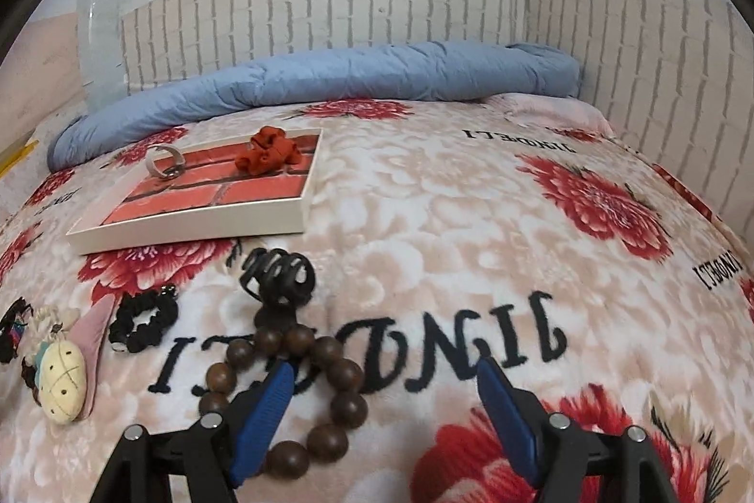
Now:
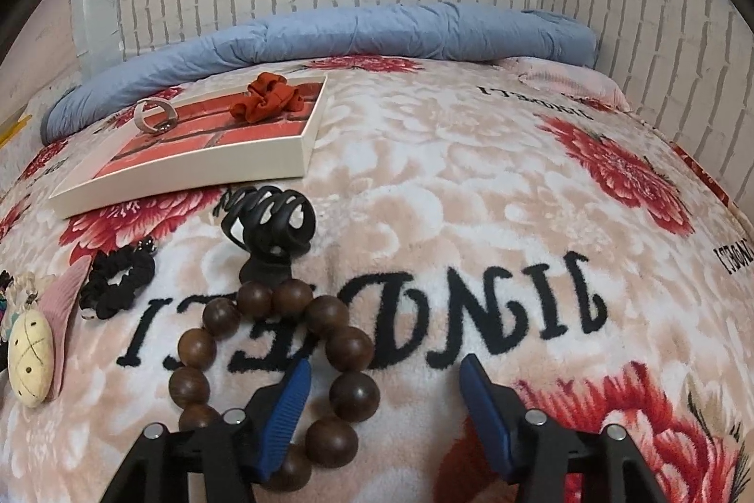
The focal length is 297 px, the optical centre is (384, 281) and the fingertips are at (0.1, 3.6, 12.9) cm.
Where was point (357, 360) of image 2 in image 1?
[350, 383]
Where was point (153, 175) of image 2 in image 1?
[168, 226]
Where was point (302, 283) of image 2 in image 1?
[306, 327]
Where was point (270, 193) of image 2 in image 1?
[279, 255]
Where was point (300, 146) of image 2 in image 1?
[300, 207]
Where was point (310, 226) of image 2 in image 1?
[311, 282]
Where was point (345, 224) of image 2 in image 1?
[340, 278]
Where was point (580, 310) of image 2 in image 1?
[540, 342]
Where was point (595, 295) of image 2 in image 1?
[555, 328]
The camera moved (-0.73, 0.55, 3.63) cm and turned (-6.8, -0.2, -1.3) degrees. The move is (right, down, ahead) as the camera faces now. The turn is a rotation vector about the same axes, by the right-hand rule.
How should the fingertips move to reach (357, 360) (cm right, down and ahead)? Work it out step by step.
In image 1: (350, 383)
Lens distortion: too large to triangulate
Depth by eye ≈ 11.1 cm
Right of the camera = (x - centre x) * depth / focal length = (357 - 384) * 11.1 / 297 = -1.0 cm
Down from the camera = (y - centre y) * depth / focal length = (360 - 281) * 11.1 / 297 = 3.0 cm
Offset = (right, down, depth) - fingertips = (-1.0, 3.0, 11.1) - (0.1, 3.6, 12.9) = (-1.1, -0.6, -1.8) cm
Would closing now pinch that exact spot? maybe
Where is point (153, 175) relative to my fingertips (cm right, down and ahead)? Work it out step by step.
In image 1: (168, 226)
Lens distortion: too large to triangulate
Depth by eye ≈ 18.2 cm
Right of the camera ≈ -19.5 cm
Down from the camera ≈ -8.9 cm
Offset = (right, down, depth) - fingertips = (-19.5, -8.9, 18.2) - (0.1, 3.6, 12.9) = (-19.6, -12.5, 5.3) cm
Would closing now pinch that exact spot? no
